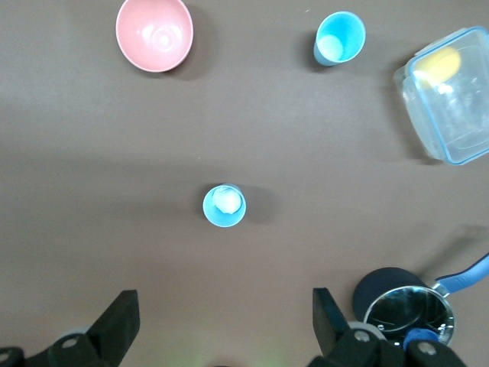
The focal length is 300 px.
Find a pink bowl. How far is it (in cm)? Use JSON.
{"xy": [153, 28], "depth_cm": 54.5}
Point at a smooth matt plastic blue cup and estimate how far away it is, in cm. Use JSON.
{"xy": [340, 36], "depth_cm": 53.4}
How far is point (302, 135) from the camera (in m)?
0.581
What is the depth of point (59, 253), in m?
0.654
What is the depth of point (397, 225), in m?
0.607
